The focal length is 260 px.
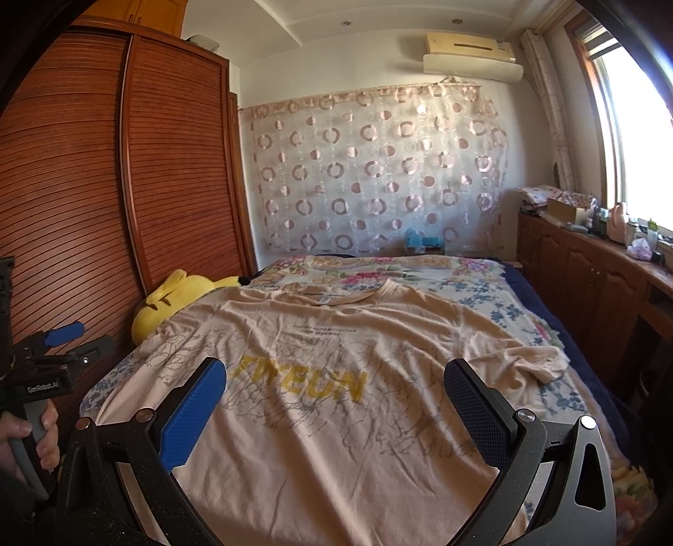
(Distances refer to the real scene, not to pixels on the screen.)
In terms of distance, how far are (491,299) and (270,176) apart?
2.220 metres

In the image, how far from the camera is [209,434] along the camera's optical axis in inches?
8.32

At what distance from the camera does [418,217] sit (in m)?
1.998

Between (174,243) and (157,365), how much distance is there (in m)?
0.843

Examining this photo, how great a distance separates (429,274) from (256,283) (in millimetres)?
863

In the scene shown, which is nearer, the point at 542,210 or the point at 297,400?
the point at 297,400

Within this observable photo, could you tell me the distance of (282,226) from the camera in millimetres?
2338

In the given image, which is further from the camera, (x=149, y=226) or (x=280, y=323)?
(x=149, y=226)

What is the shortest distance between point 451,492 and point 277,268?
1.413 metres

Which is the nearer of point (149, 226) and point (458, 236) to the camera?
point (149, 226)

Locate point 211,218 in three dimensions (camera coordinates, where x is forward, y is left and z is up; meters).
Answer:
(1.206, 0.640, 0.355)

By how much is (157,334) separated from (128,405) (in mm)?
203

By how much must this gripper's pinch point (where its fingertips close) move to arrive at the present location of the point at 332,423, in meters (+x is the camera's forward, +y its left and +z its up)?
(0.098, 0.005, -0.095)

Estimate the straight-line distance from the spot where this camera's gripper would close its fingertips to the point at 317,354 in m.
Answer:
0.212

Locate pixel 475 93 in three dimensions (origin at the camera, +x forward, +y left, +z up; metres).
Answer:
(1.428, -1.127, 1.565)

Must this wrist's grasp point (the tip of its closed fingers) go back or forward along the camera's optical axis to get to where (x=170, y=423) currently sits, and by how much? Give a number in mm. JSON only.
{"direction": "back", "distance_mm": 67}

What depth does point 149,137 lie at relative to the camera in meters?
0.737

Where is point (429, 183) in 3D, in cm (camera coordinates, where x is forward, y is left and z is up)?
(187.4, -74.9, 83.4)

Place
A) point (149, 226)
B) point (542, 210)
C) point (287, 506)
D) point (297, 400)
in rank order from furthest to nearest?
point (542, 210) > point (149, 226) > point (297, 400) > point (287, 506)

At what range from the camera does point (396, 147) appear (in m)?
1.829

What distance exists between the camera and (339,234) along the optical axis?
2224mm

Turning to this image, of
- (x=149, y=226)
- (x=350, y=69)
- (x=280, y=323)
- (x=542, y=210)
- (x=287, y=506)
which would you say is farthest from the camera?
(x=350, y=69)

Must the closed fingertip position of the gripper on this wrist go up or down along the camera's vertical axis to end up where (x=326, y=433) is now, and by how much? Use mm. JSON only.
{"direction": "down", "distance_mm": 100}

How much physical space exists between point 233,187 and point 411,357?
140.2 centimetres

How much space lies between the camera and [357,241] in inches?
86.96

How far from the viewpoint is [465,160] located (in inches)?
66.63

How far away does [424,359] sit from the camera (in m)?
0.287
